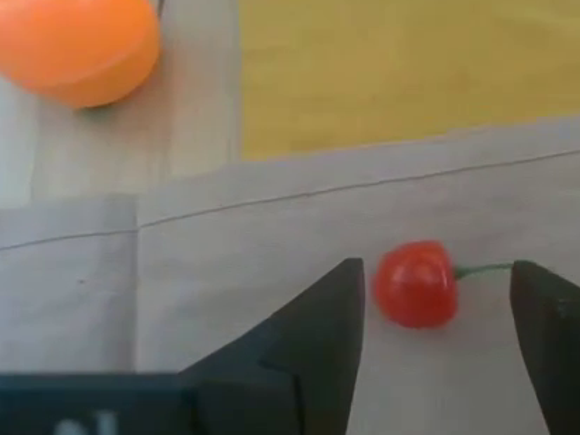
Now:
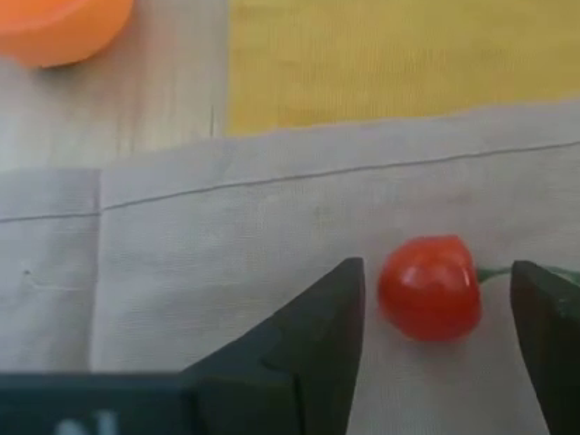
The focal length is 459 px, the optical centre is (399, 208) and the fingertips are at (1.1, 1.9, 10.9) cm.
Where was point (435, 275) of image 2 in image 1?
[420, 274]
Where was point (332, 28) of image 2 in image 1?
[329, 64]
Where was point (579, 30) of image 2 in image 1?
[547, 58]
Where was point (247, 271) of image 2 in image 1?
[264, 273]
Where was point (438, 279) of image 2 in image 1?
[422, 278]
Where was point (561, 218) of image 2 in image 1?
[532, 222]
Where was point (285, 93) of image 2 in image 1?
[291, 122]
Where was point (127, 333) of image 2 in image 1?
[165, 328]
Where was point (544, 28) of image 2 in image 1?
[517, 57]
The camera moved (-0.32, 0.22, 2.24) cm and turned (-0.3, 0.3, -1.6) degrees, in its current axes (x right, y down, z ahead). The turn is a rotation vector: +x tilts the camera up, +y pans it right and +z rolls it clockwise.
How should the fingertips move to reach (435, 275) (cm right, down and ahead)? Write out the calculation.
Match in image 1: (420, 274)
Lens distortion: small
Corrected for the turn = (420, 274) rotated by (0.3, -0.3, 1.6) degrees = (416, 272)
Shift in x = 416 - 435 = -19 px
Pixels from centre = 416 - 399 = 17 px
Depth = (focal length * move right - pixels from centre * move ahead) / shift = (459 * (-0.32) - 17 * 2.24) / (-19) = (-146.88 - 38.08) / (-19) = -184.96 / (-19) = 9.7 cm
Right of the camera = (x - centre x) * depth / focal length = (435 - 399) * 9.7 / 459 = 0.8 cm
Down from the camera = (y - centre y) * depth / focal length = (275 - 208) * 9.7 / 459 = 1.4 cm
Offset = (right, down, depth) - fingertips = (0.8, 1.4, 9.7) - (1.1, 1.9, 10.9) = (-0.3, -0.5, -1.2) cm
Would the fingertips close on that exact spot? yes
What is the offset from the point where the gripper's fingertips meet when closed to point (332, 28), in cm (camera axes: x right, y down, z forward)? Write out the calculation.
Match in image 1: (329, 64)
Lens distortion: small
Corrected for the turn = (329, 64) rotated by (0.3, -0.3, 1.6) degrees = (331, 59)
Shift in y = 59 - 28 = 31 px
Pixels from centre = 59 - 208 = -149 px
Depth = (focal length * move down - pixels from centre * move ahead) / shift = (459 * 0.22 - (-149) * 2.24) / 31 = (100.98 - (-333.76)) / 31 = 434.74 / 31 = 14.0 cm
Right of the camera = (x - centre x) * depth / focal length = (332 - 399) * 14.0 / 459 = -2.0 cm
Down from the camera = (y - centre y) * depth / focal length = (28 - 208) * 14.0 / 459 = -5.5 cm
Offset = (right, down, depth) - fingertips = (-2.0, -5.5, 14.0) - (1.1, 1.9, 10.9) = (-3.1, -7.4, 3.1) cm
Would the fingertips close on that exact spot? no
